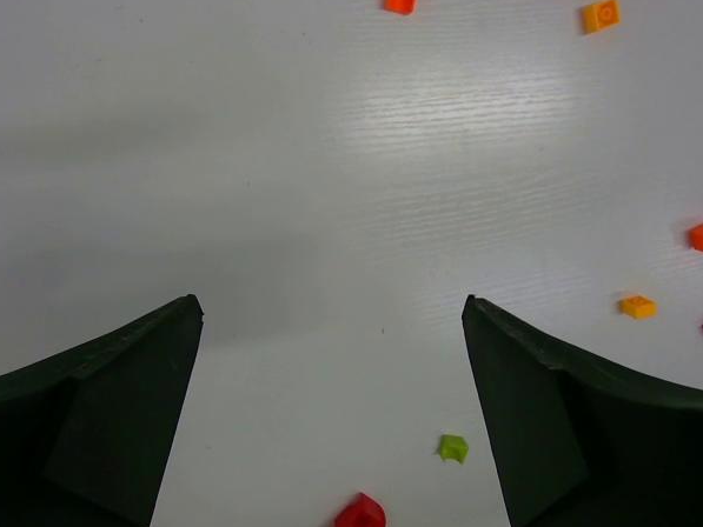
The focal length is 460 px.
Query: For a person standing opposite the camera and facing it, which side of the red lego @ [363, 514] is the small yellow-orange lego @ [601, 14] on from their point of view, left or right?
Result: Left.
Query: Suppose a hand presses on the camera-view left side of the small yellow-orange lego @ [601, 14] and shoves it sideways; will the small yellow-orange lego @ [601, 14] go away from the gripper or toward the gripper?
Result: Away from the gripper.
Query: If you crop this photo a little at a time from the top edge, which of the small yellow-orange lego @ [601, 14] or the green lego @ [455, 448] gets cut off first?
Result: The small yellow-orange lego.
